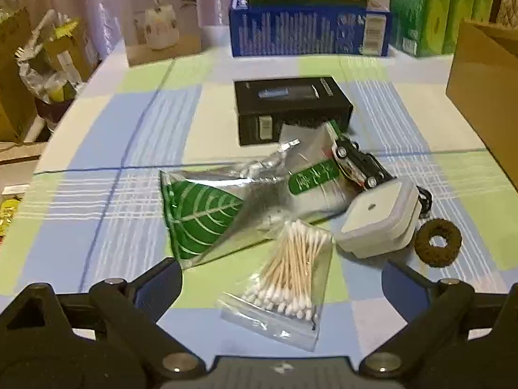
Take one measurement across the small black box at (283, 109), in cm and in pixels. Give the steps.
Actual span ≈ 12.7 cm
Endpoints: (237, 113), (351, 104)
Span in pixels = √((351 − 237)² + (113 − 104)²) = 114 px
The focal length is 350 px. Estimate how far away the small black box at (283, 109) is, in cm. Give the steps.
Depth = focal length × actual span ÷ span in pixels = 350 × 12.7 ÷ 114 = 39.0 cm
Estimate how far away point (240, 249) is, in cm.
28.7
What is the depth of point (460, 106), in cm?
45.9
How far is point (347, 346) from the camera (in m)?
0.223
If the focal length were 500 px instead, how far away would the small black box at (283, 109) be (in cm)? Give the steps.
Depth = focal length × actual span ÷ span in pixels = 500 × 12.7 ÷ 114 = 55.7 cm
